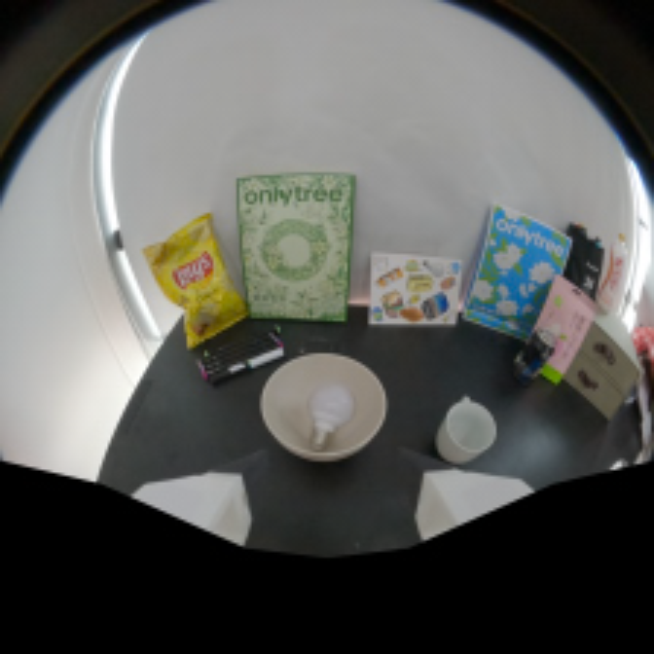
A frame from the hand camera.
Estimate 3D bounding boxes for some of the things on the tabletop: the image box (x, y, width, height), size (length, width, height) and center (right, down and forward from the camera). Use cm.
1. white mug: [435, 397, 61, 67]; [8.3, 7.5, 7.0]; [17.7, 14.7, 28.2] cm
2. beige bowl: [260, 353, 125, 108]; [14.3, 14.2, 7.0]; [-0.4, 11.2, 32.2] cm
3. black marker pack: [196, 330, 87, 55]; [15.7, 8.2, 1.7]; [-15.3, 5.2, 43.6] cm

